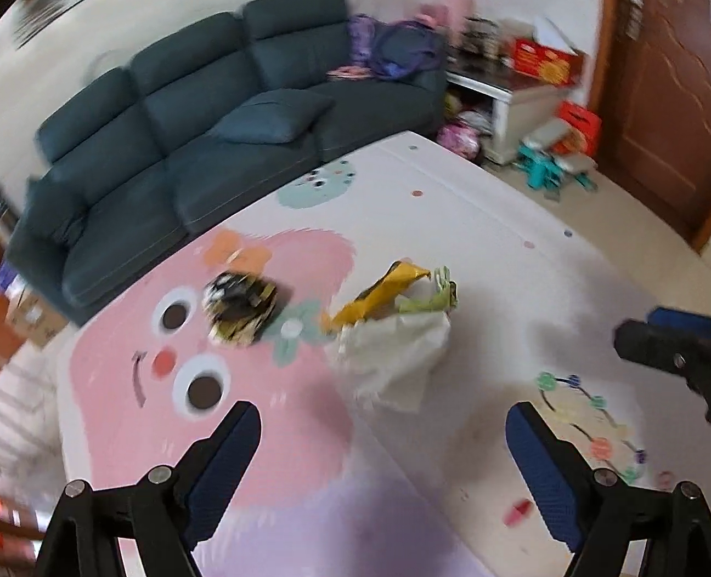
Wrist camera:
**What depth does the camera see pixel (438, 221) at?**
~0.364 metres

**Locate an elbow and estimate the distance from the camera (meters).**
Not in the image

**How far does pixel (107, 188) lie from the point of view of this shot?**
~1.260 metres

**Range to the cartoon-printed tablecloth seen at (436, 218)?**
~0.367 metres

